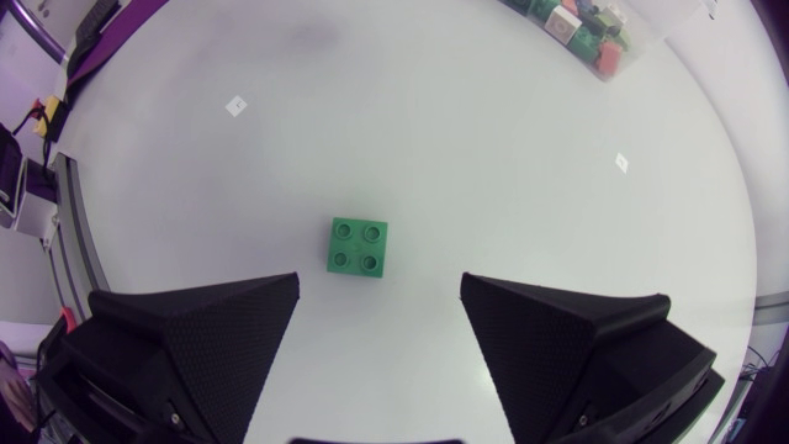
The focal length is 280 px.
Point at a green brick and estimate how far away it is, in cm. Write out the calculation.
Pixel: (358, 244)
Edge pixels: (329, 244), (385, 250)
Span in pixels = sqrt((385 - 329)^2 + (250 - 244)^2) = 56 px
Physical span ≈ 3.2 cm
Depth = focal length * physical span / span in pixels = 280 * 3.2 / 56 = 16.0 cm
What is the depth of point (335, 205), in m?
0.180
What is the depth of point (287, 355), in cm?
15.7
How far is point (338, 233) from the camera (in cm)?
15.5
